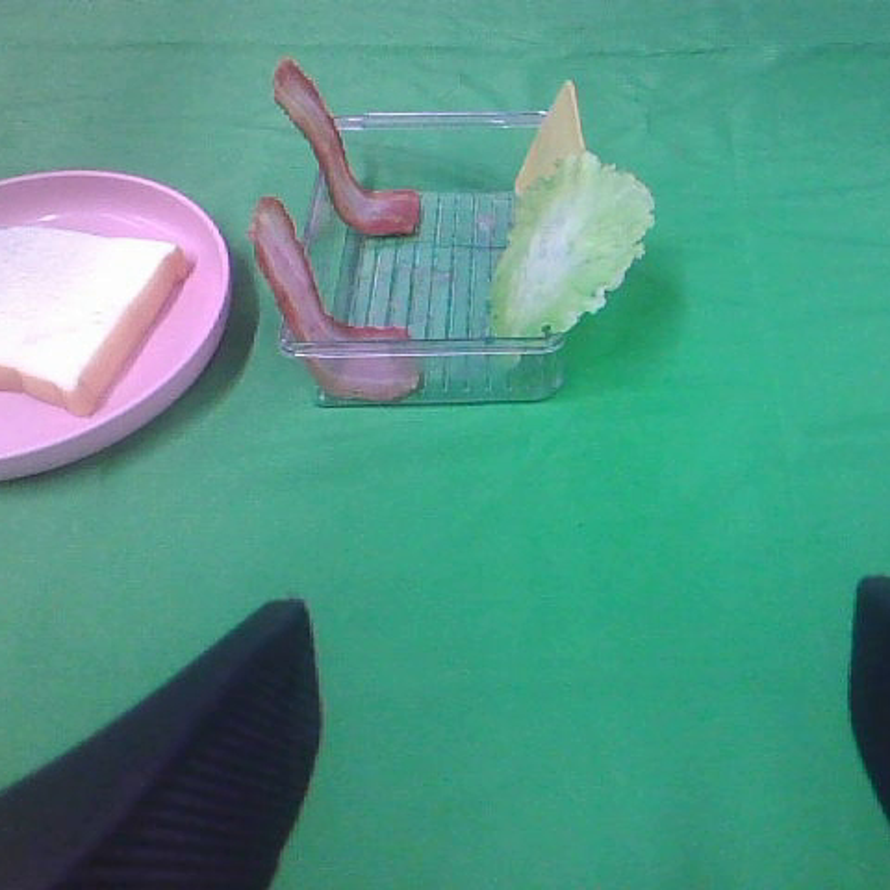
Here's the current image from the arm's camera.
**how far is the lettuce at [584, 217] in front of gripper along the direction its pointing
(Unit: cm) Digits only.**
35.4

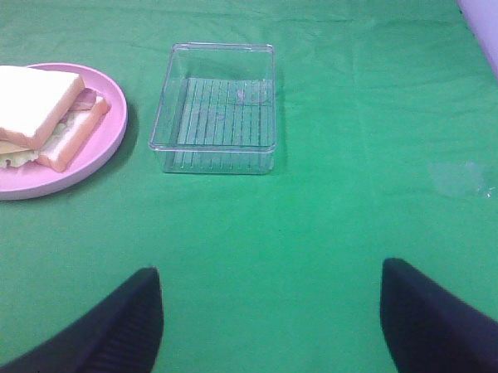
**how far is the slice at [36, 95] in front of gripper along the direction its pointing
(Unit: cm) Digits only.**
36.7

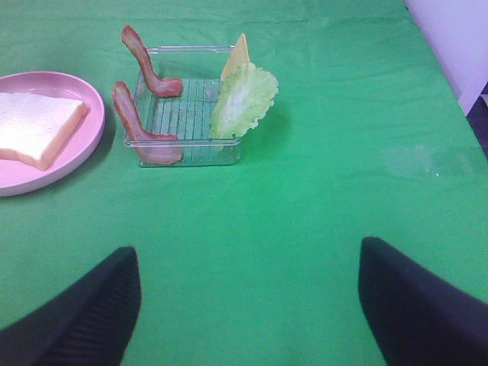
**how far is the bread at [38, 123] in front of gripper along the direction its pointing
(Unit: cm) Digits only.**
34.7

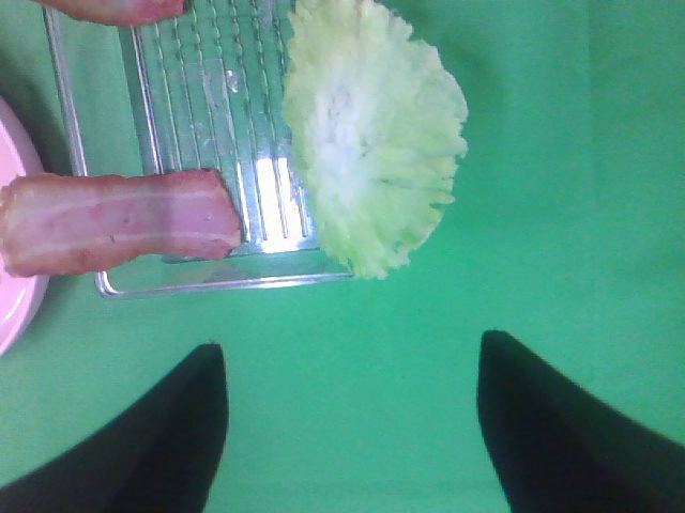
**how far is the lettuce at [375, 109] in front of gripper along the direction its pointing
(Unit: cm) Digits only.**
11.5

